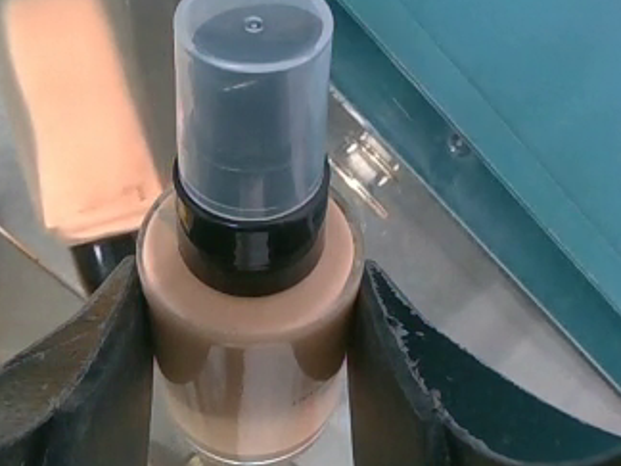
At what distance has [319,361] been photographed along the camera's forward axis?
12.3cm

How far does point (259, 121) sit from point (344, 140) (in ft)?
0.715

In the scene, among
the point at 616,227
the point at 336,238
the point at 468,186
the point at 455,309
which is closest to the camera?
the point at 336,238

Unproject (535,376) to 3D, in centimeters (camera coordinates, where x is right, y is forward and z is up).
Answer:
(10.9, 37.4, -6.9)

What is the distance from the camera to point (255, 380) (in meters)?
0.121

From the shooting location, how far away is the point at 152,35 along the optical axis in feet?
0.915

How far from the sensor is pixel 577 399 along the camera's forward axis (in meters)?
0.385

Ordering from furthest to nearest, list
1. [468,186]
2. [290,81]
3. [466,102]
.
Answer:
[468,186] → [466,102] → [290,81]

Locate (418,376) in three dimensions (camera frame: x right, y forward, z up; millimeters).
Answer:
(13, 92, -17)

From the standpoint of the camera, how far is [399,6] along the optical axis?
139 mm

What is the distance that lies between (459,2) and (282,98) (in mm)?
66

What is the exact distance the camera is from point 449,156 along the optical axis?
0.794 feet

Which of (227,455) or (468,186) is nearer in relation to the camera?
(227,455)

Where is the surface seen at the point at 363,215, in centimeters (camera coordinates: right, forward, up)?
(2.2, 32.5, 0.8)

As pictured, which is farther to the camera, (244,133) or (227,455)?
(227,455)

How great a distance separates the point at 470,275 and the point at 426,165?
0.117 metres

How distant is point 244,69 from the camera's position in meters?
0.091

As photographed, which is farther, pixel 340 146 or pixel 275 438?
pixel 340 146

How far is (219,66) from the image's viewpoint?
0.092 meters

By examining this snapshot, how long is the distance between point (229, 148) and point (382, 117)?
0.141 m

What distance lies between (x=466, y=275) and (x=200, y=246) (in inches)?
9.88

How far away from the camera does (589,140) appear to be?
162mm

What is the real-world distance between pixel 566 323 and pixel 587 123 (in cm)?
13.0
